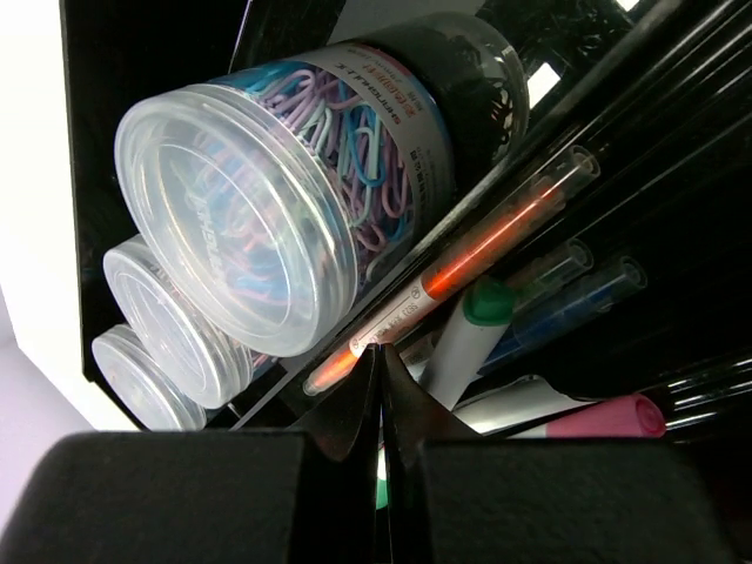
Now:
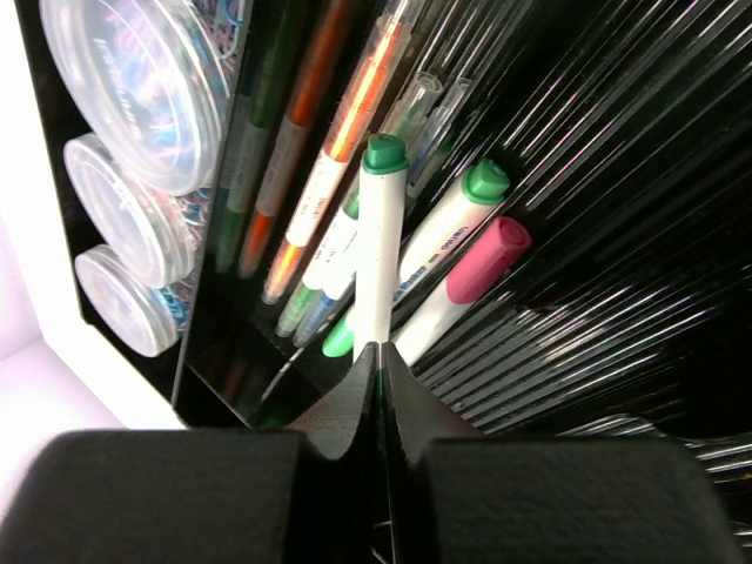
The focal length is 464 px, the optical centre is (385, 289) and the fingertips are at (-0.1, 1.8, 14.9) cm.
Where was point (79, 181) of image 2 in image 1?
[117, 286]
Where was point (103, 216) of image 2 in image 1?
[144, 323]
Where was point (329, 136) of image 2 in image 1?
[428, 271]
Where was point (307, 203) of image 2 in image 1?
[379, 323]
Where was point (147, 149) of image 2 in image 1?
[230, 292]
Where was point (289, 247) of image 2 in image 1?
[349, 355]
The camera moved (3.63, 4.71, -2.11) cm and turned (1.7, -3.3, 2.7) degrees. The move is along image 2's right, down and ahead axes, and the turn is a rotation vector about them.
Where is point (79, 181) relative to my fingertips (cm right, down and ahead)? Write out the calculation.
In image 1: (117, 286)
Lens distortion: small
Without the rotation = (117, 286) rotated by (-1.7, 3.3, -2.7) degrees = (152, 311)
Parallax in y = 311 - 181 = 130 px
Pixels from centre = 311 - 289 = 22 px
Depth = (focal length * move down - pixels from centre * move ahead) / parallax = (464 * 4.71 - 22 * (-2.11)) / 130 = (2185.44 - (-46.42)) / 130 = 2231.86 / 130 = 17.2 cm
Right of the camera ~ -11.5 cm
Down from the camera ~ -4.1 cm
Offset = (right, down, depth) - fingertips = (-11.5, -4.1, 17.2) - (-0.1, 1.8, 14.9) = (-11.4, -5.9, 2.3) cm
Between the fingers? no
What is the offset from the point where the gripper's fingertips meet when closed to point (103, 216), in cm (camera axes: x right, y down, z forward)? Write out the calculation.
In image 1: (144, 323)
Lens distortion: small
Without the rotation = (144, 323) rotated by (-1.7, 3.3, -2.7) degrees = (178, 346)
Parallax in y = 346 - 216 = 130 px
Pixels from centre = 346 - 289 = 57 px
Depth = (focal length * move down - pixels from centre * move ahead) / parallax = (464 * 4.71 - 57 * (-2.11)) / 130 = (2185.44 - (-120.27)) / 130 = 2305.71 / 130 = 17.7 cm
Right of the camera = (x - centre x) * depth / focal length = (103 - 385) * 17.7 / 464 = -10.8 cm
Down from the camera = (y - centre y) * depth / focal length = (216 - 289) * 17.7 / 464 = -2.8 cm
Offset = (right, down, depth) - fingertips = (-10.8, -2.8, 17.7) - (-0.1, 1.8, 14.9) = (-10.7, -4.6, 2.8) cm
Between the fingers? no
